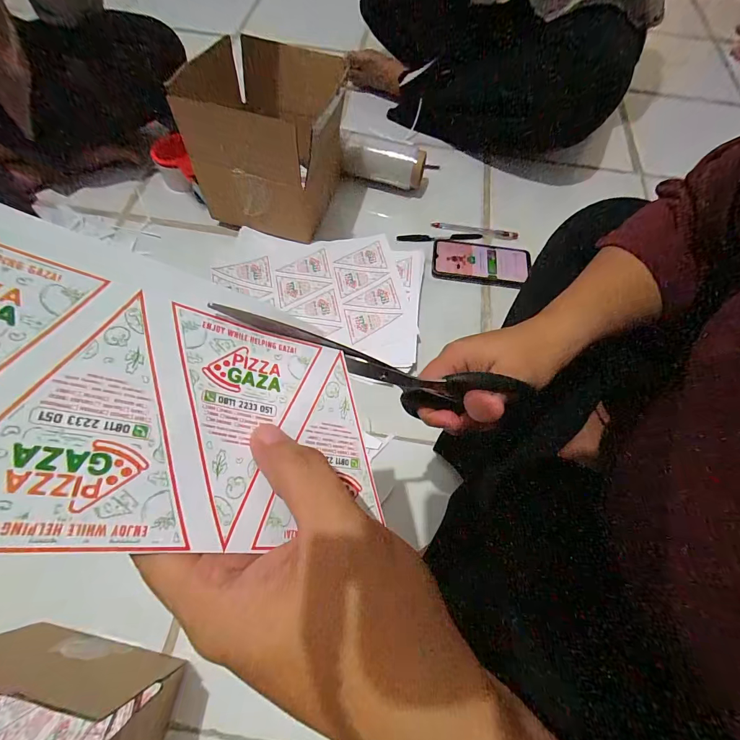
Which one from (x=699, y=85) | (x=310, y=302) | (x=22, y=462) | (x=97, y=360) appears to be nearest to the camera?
(x=22, y=462)

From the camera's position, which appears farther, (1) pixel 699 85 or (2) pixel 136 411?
(1) pixel 699 85

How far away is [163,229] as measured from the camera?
598mm

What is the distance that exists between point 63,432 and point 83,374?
0.019 meters

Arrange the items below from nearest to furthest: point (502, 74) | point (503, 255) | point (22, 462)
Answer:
point (22, 462) < point (503, 255) < point (502, 74)

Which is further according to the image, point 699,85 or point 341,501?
point 699,85

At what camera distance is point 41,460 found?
9.3 centimetres

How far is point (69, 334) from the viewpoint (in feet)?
0.363

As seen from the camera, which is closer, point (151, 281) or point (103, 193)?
point (151, 281)

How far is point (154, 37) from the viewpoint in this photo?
0.555m

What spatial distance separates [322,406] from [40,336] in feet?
0.315

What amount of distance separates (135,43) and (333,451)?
76.3cm

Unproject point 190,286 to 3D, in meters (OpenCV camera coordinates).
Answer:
(-0.285, -0.133, 0.562)

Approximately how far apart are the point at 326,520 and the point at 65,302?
108mm

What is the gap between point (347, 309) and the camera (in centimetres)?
53.8

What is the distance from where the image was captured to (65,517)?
3.58 inches

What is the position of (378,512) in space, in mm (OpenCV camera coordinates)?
(4, 62, 154)

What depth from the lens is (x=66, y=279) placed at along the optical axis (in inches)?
4.56

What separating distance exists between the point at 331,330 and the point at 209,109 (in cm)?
30.8

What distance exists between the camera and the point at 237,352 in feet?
0.473

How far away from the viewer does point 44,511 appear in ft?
0.292

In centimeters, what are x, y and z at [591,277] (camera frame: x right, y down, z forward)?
(18.1, -7.5, 29.0)
